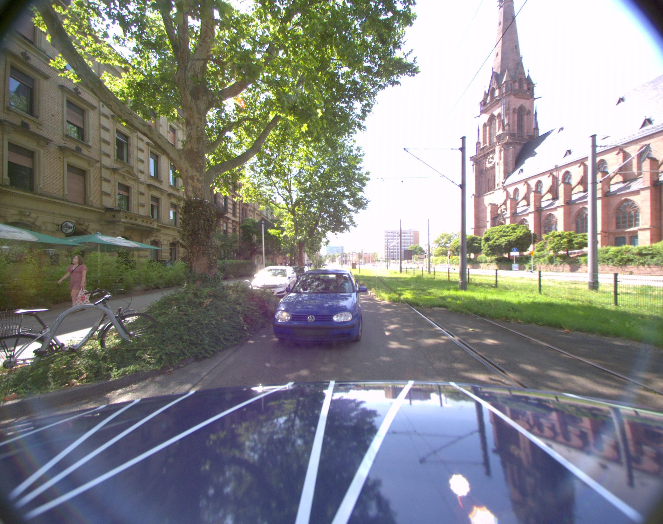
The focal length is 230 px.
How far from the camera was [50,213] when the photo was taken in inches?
497

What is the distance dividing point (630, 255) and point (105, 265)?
42.3 metres

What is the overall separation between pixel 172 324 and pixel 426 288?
42.6 ft

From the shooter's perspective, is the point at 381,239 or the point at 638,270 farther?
the point at 381,239

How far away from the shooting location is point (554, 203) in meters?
45.8

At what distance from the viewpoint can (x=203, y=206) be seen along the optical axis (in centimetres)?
610

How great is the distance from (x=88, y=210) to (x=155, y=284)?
7.57 m

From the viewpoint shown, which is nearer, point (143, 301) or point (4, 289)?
point (4, 289)

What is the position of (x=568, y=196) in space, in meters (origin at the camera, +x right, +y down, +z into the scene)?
(42.85, -12.25, 42.24)

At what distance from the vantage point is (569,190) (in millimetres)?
42179

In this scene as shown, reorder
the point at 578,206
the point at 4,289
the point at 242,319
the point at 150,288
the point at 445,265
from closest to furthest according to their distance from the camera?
1. the point at 242,319
2. the point at 4,289
3. the point at 150,288
4. the point at 578,206
5. the point at 445,265

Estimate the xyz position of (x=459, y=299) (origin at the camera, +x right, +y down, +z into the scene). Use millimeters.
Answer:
(4982, 1375, 9149)

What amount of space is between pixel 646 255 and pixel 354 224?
28.6 m

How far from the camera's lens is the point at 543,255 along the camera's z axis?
1342 inches

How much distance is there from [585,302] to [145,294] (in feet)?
63.0

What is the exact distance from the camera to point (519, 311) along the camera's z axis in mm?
6882

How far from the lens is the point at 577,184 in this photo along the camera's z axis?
42.7m

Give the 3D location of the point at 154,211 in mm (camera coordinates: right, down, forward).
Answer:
(-15802, -4736, 20660)

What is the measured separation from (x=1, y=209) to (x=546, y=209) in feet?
221

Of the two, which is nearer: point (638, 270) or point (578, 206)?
point (638, 270)

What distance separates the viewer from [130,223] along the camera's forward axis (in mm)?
16326

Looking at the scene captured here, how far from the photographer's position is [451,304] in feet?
28.4

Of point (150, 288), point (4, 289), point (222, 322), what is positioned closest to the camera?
point (222, 322)
